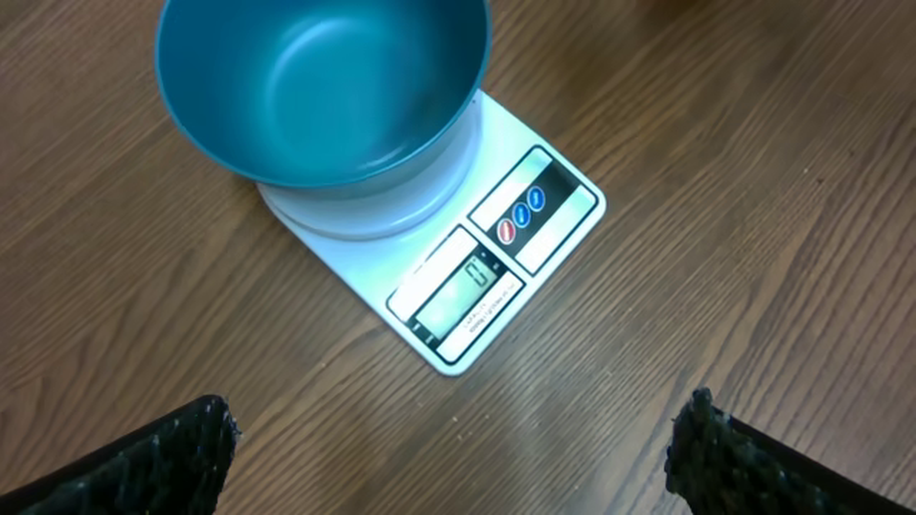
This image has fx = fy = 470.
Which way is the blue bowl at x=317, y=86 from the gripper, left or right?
left
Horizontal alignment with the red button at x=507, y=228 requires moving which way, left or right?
right
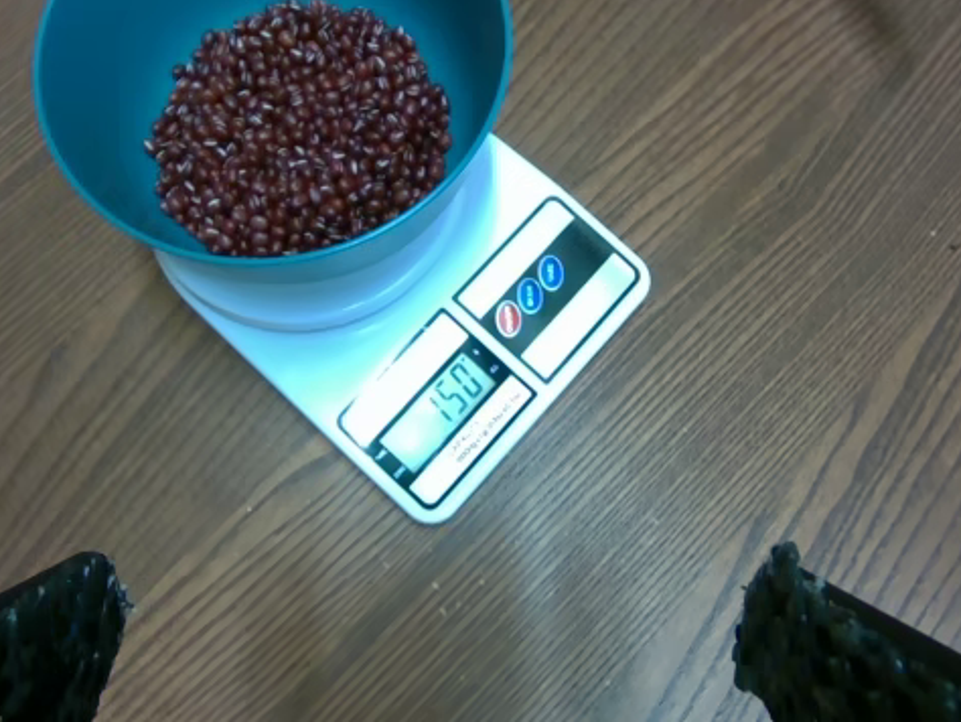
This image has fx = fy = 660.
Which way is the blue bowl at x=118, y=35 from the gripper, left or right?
left
